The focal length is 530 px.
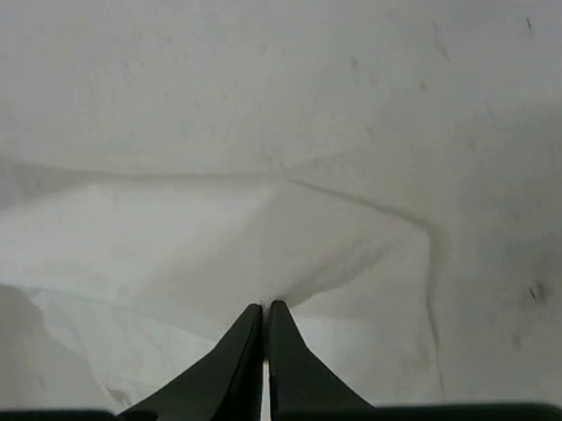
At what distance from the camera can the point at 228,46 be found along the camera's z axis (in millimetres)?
225

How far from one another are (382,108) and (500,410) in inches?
6.32

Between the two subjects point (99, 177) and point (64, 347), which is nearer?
point (99, 177)

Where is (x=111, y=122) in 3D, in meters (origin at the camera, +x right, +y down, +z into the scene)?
(-0.093, -0.048, 0.296)

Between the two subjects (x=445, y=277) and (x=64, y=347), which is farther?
(x=64, y=347)

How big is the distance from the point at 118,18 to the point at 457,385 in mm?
230

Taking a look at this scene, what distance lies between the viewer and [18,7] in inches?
13.16

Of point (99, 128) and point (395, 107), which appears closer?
point (395, 107)

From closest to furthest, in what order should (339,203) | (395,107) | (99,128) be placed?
(395,107) → (339,203) → (99,128)

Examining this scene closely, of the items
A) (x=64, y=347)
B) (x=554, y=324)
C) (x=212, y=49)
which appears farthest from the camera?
(x=64, y=347)

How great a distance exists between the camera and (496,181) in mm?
164

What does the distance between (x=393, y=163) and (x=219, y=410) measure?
0.424ft

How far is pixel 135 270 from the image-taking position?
284 mm

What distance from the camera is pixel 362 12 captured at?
0.182m

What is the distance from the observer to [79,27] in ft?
0.971

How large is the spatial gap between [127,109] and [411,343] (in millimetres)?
187

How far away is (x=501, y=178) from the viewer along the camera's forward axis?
6.41 inches

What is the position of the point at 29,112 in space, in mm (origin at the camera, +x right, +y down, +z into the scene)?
(-169, -65, 360)

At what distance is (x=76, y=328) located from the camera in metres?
0.391

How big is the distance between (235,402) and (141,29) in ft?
0.726

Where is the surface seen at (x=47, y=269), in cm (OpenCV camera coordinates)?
(-13.6, 3.4, 30.7)

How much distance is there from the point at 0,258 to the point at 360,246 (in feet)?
0.763

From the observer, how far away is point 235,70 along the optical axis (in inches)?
8.89
